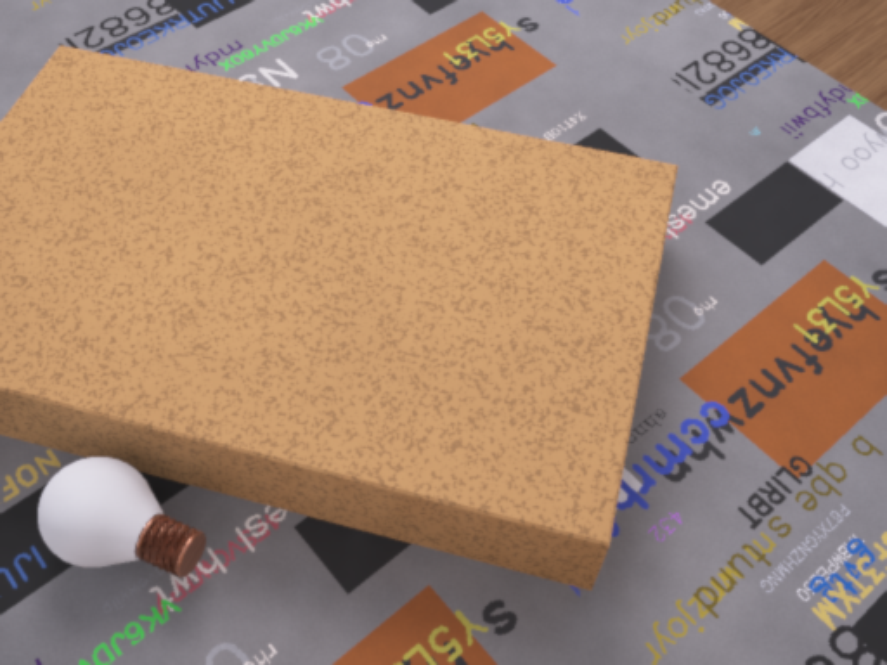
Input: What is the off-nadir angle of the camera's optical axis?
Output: Around 34 deg.
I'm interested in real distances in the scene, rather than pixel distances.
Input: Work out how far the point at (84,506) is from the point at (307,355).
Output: Around 73 mm.
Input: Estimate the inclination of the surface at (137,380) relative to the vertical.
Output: Around 90 deg.
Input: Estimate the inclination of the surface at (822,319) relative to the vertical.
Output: Around 90 deg.
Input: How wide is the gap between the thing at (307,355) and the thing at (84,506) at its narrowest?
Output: Around 5 mm.
